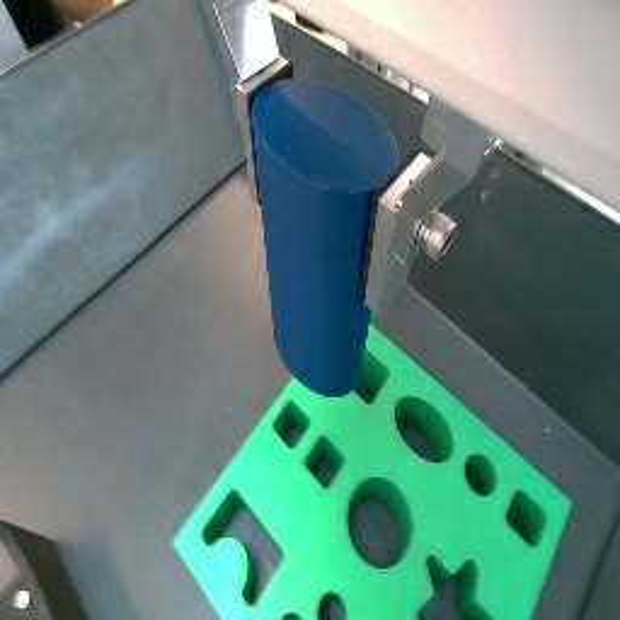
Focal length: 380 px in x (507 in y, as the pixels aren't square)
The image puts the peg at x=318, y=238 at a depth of 12 cm.
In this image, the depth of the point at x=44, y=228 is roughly 42 cm.
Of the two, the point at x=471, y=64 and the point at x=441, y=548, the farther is the point at x=441, y=548.
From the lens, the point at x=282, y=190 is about 12 cm away.
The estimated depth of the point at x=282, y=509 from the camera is 31 cm.
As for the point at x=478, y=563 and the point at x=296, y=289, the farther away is the point at x=478, y=563.
